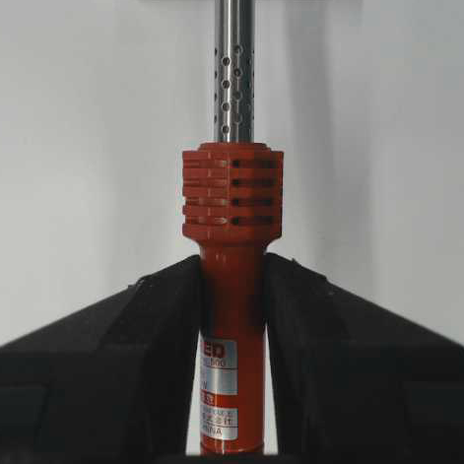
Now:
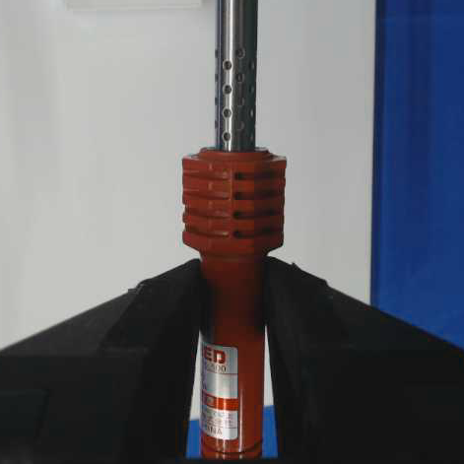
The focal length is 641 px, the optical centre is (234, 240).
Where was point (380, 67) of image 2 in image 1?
out of view
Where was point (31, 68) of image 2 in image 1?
[79, 74]
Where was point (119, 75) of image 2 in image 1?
[203, 88]
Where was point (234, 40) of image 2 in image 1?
moved
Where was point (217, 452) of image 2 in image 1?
moved
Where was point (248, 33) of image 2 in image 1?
moved
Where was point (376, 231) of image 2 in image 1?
out of view
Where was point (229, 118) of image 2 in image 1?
moved
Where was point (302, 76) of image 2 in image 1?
[459, 97]
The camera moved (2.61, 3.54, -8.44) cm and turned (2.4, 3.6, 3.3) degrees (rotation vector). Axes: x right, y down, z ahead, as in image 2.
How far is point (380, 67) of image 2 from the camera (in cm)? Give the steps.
In image 1: out of view, so can't triangulate
Depth ≈ 31.0 cm
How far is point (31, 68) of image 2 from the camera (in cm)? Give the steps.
In image 1: (79, 74)
Lens distortion: small
With the camera's turn undone = (79, 74) rotated by (-2.4, -3.6, -3.3) degrees = (29, 110)
Disparity in y = 110 - 68 = 42 px
Pixels from centre = 110 - 240 = -130 px
Depth = (focal length × move down - pixels from centre × move ahead) / disparity = (641 × 3.54 - (-130) × (-8.44)) / 42 = (2269.14 - 1097.2) / 42 = 1171.94 / 42 = 27.9 cm
